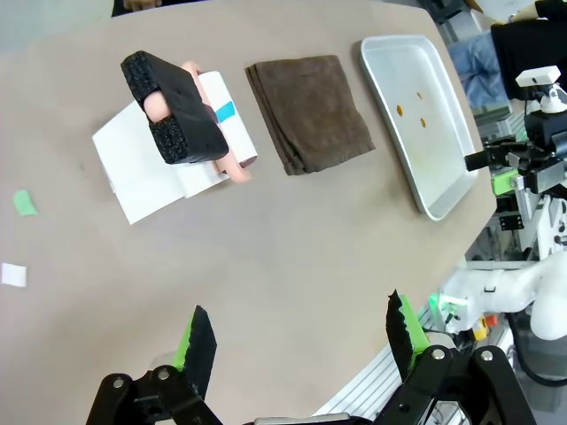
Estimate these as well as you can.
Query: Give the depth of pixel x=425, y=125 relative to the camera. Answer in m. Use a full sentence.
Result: In camera coordinates, pixel x=425, y=125 has a depth of 0.607 m.
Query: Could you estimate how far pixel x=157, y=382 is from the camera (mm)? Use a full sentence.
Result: Relative to the camera, pixel x=157, y=382 sits at a depth of 91 mm.
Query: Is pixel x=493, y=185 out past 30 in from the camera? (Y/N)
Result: N.
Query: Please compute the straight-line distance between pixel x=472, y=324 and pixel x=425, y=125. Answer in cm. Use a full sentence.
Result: As the crow flies, pixel x=472, y=324 to pixel x=425, y=125 is 56.6 cm.
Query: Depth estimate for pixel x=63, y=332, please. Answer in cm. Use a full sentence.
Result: Pixel x=63, y=332 appears at a camera distance of 25.2 cm.
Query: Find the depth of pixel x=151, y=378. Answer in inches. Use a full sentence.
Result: Measured from the camera, pixel x=151, y=378 is 3.7 in away.
